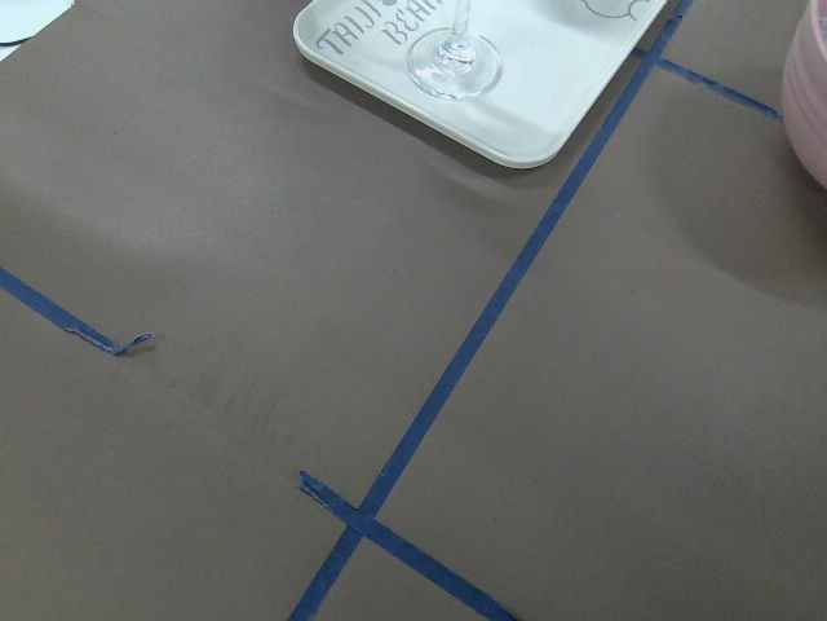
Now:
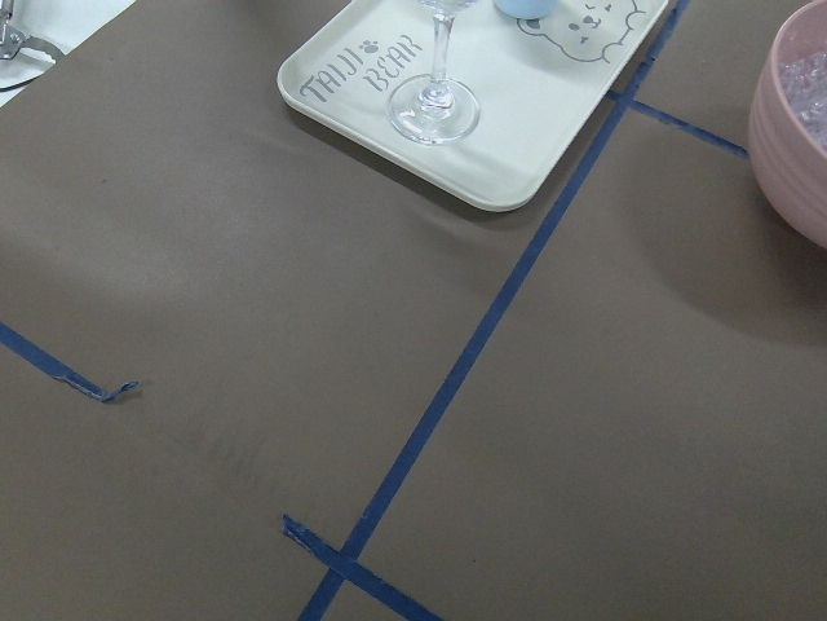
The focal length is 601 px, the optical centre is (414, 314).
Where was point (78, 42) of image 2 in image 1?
out of view
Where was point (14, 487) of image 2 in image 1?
[25, 439]
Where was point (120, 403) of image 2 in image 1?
[133, 356]
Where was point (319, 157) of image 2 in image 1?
[336, 110]
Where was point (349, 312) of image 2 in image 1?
[367, 268]
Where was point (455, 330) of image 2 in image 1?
[476, 288]
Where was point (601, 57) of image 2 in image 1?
[627, 14]
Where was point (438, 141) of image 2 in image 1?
[459, 96]
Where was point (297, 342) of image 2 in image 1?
[314, 298]
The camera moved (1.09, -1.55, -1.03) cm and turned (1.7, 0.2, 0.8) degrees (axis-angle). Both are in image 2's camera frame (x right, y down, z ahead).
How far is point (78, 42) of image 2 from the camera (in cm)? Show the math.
In image 1: out of view, so can't triangulate
Estimated depth ≈ 62.7 cm
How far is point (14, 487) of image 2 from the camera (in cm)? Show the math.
In image 1: (25, 439)
Lens distortion: small
Corrected for the turn = (25, 439) rotated by (-1.7, -0.2, -0.8) degrees = (21, 464)
Shift in y = 464 - 487 = -23 px
Pixels from centre = 464 - 314 = 150 px
Depth = (focal length × move down - pixels from centre × move ahead) / shift = (601 × (-1.55) - 150 × (-1.03)) / (-23) = (-931.55 - (-154.5)) / (-23) = -777.05 / (-23) = 33.8 cm
